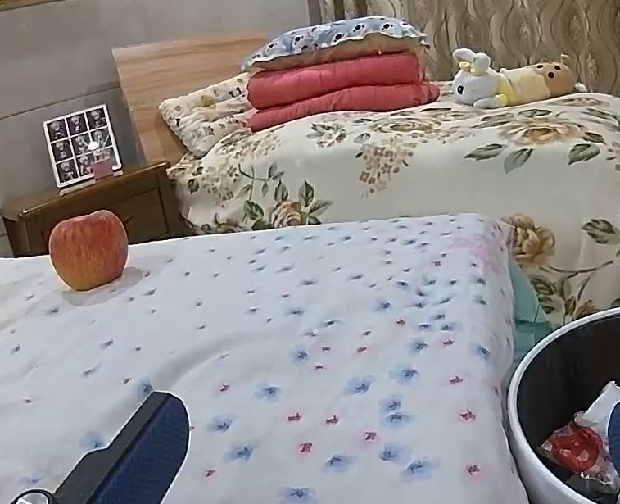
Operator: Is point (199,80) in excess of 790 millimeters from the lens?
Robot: yes
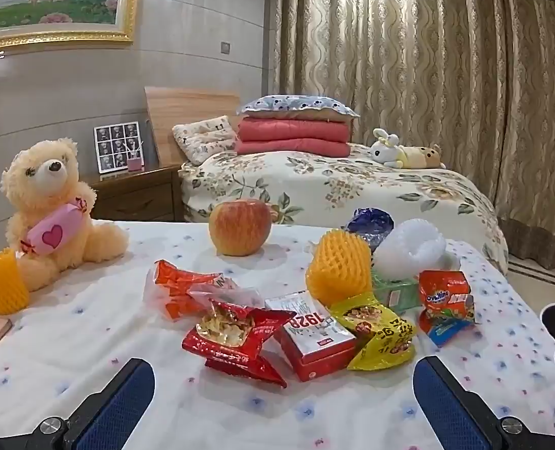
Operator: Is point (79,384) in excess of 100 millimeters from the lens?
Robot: yes
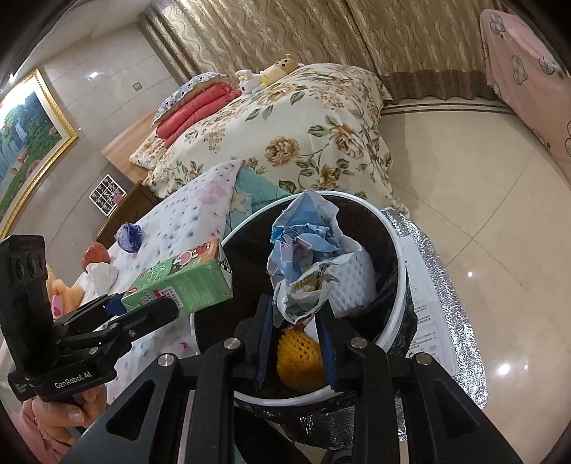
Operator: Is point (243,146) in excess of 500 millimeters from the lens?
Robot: yes
